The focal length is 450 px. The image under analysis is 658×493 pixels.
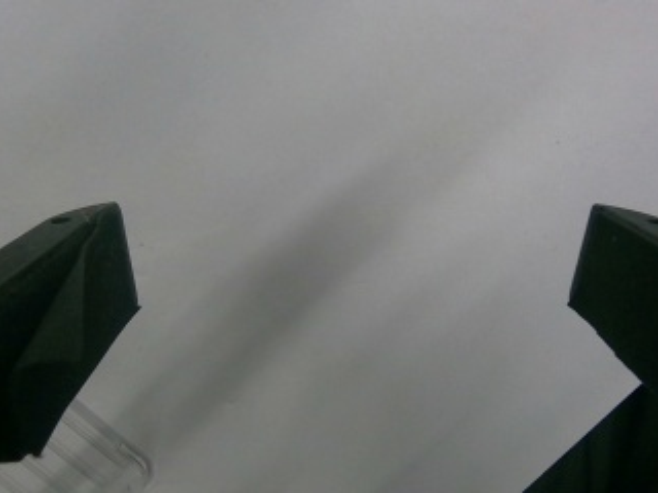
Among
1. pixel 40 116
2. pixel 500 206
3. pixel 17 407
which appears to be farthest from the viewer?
pixel 500 206

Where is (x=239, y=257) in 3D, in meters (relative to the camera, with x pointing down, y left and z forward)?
(0.004, 0.031, 0.153)

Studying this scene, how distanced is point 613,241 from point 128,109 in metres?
0.138

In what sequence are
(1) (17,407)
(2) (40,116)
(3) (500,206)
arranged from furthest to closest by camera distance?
(3) (500,206) > (2) (40,116) > (1) (17,407)

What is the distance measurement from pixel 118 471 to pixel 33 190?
0.102 metres

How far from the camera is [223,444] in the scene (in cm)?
16.3

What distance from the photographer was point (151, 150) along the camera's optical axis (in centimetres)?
14.5

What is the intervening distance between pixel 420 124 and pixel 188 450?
0.143m

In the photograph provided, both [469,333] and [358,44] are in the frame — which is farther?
[469,333]

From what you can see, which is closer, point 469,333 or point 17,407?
point 17,407

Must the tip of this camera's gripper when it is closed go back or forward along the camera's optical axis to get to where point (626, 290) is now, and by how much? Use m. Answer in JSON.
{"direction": "back", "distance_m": 0.028}

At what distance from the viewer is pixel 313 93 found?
5.82 inches

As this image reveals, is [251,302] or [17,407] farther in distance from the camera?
[251,302]

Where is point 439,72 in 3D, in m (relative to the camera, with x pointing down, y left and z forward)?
(-0.059, -0.038, 0.151)

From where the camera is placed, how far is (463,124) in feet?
0.509

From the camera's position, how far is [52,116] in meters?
0.140

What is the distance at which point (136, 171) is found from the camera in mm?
145

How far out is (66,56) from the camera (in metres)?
0.138

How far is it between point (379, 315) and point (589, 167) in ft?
0.311

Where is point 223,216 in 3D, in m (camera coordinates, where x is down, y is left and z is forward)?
(-0.010, 0.036, 0.151)

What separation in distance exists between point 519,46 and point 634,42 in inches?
1.73

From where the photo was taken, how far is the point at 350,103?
150 mm

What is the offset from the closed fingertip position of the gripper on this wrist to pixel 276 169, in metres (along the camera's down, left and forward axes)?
(-0.021, 0.023, 0.043)

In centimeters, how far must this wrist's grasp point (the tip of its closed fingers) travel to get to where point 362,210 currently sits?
4.9

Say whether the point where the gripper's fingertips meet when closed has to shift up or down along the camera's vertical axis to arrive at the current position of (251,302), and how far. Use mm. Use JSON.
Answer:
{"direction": "down", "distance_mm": 24}

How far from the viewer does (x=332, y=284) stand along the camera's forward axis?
159mm

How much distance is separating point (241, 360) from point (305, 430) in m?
0.036
